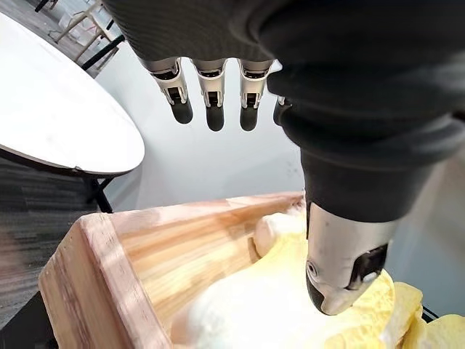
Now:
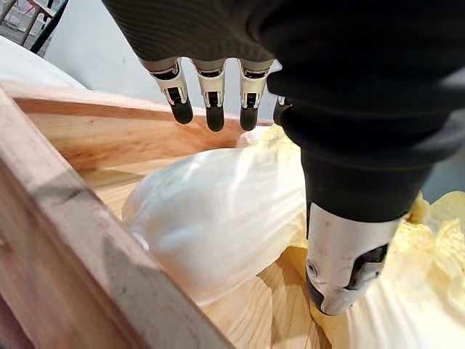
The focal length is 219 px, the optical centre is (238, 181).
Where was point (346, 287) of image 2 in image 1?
on the gripper
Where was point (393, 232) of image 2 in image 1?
on the gripper
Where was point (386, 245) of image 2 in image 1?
on the gripper
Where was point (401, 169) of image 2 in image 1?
on the gripper
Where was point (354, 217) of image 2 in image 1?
on the gripper
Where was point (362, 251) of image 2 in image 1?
on the gripper
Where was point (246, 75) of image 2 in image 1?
on the gripper
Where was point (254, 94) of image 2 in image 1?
on the gripper
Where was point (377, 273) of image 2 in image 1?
on the gripper
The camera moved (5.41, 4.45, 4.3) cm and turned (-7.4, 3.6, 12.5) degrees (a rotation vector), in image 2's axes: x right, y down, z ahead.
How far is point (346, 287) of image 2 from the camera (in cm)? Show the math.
In image 1: it moves with the camera, so can't triangulate
Depth by eye ~ 8.4 cm
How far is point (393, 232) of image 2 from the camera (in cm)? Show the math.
In image 1: it moves with the camera, so can't triangulate
Depth by eye ~ 7.2 cm
